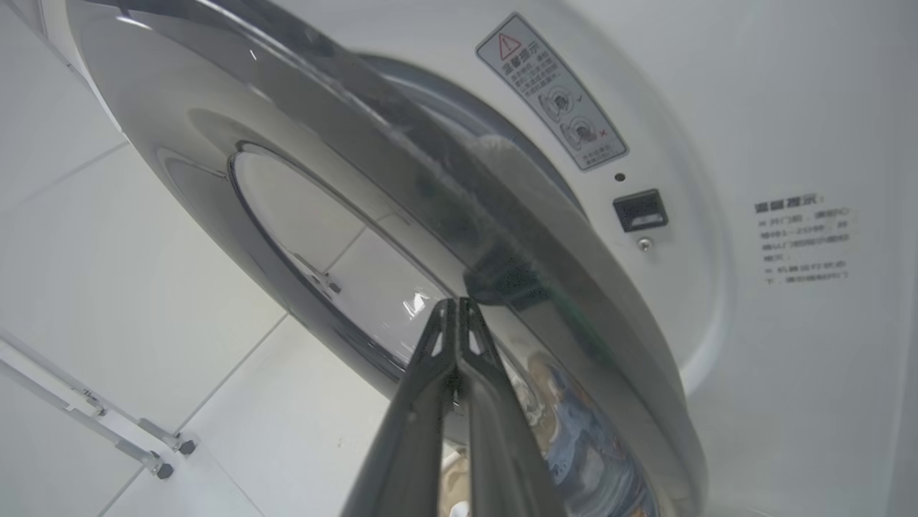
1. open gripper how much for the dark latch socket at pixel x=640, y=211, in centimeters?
2.2 cm
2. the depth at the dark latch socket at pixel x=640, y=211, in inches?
6.9 in
